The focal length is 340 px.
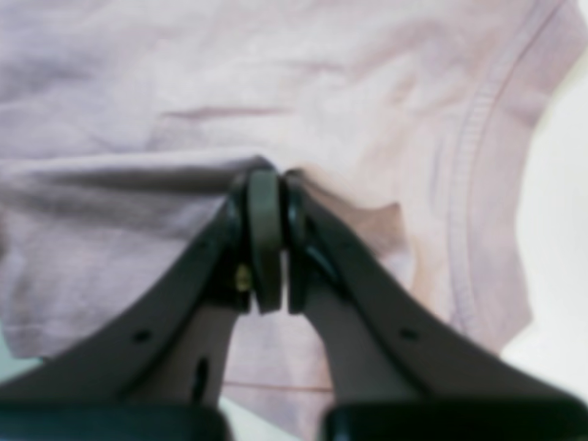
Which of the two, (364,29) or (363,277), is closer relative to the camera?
(363,277)

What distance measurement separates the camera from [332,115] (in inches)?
6.27

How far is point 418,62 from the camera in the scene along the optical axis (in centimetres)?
15.7

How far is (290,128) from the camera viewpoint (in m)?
0.16

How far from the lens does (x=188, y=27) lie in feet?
0.55

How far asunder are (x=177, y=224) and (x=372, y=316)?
0.11 metres

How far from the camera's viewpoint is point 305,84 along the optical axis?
6.33 inches

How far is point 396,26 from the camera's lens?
158 mm

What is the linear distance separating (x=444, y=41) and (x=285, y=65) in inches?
2.90

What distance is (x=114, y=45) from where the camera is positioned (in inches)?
6.70

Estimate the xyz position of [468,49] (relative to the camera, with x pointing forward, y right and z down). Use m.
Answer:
(0.156, 0.079, -0.078)

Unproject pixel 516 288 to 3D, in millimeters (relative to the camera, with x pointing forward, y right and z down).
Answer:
(149, 96, 29)

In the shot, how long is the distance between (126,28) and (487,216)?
199 millimetres

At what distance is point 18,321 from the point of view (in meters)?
0.15

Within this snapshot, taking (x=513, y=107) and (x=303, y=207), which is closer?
(x=303, y=207)

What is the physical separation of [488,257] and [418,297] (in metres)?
0.04

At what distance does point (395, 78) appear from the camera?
0.516 feet

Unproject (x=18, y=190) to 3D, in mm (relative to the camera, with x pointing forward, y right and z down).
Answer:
(149, -128, -14)

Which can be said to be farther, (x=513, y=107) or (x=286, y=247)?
(x=513, y=107)

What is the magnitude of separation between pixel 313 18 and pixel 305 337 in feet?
0.49

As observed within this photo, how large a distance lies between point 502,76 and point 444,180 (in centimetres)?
5.3
